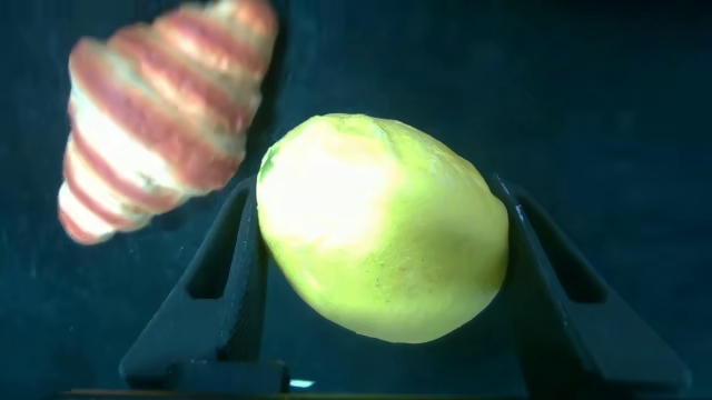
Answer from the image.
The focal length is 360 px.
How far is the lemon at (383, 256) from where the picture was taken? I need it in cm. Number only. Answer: 8.8
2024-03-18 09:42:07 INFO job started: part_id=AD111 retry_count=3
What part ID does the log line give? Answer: AD111
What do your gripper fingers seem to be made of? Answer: They seem to be made of black plastic or rubber.
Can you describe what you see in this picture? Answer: A yellow-green, rounded object that looks like a lemon sits between two black gripper fingers, with a blurry striped reddish-brown and cream object shaped like a croissant on a dark surface behind it.
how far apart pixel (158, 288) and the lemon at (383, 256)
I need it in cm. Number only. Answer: 19.4
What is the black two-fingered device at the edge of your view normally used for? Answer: Gripping and holding objects
